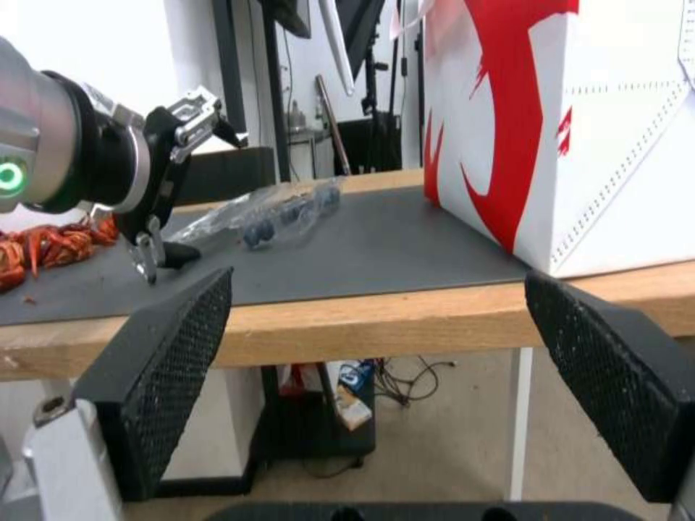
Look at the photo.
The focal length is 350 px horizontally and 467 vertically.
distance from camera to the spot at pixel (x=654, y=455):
70mm
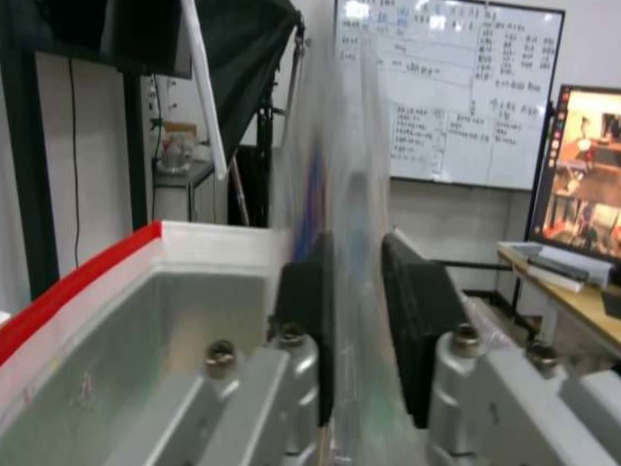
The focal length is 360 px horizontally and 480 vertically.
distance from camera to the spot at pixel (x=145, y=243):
259mm
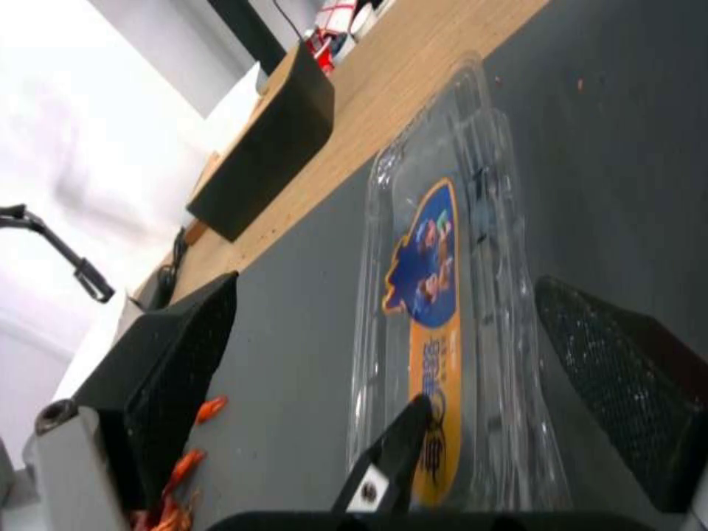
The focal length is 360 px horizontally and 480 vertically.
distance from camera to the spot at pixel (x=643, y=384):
76mm
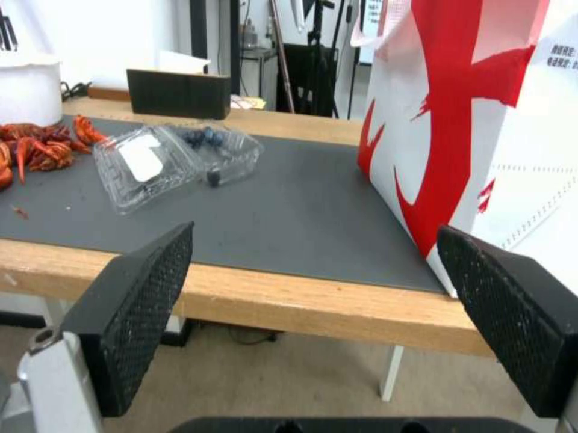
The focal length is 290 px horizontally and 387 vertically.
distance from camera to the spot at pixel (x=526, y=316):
75mm
